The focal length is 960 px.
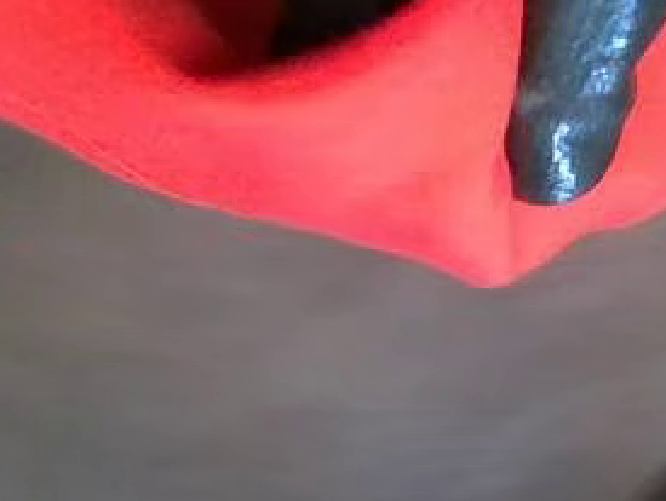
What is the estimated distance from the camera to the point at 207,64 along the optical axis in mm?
70

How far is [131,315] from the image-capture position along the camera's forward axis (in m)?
0.417

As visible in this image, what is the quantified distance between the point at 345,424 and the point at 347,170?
0.428 m

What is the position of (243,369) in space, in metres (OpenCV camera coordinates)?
(-0.040, 0.054, 0.448)

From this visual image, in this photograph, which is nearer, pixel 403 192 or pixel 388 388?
pixel 403 192

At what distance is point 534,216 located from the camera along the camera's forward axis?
3.75 inches

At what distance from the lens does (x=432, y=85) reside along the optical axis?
0.213ft

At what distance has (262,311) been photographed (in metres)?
0.431

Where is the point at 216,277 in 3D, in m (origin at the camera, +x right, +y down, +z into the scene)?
(-0.048, 0.011, 0.415)

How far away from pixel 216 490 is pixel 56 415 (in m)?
0.096

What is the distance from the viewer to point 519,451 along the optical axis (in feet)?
1.813

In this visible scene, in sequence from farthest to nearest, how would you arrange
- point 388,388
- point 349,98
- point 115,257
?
point 388,388 → point 115,257 → point 349,98

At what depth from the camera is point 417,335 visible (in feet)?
1.528

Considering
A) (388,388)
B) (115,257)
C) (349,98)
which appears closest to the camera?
(349,98)

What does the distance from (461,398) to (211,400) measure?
5.19 inches

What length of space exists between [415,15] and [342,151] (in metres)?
0.012

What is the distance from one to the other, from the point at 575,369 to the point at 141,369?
232mm

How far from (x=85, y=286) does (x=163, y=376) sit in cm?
5.9

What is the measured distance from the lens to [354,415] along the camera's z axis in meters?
0.488

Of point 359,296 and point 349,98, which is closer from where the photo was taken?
point 349,98

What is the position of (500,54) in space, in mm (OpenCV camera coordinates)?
(12, -14, 65)

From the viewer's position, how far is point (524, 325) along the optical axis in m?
0.486

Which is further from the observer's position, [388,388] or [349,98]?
[388,388]
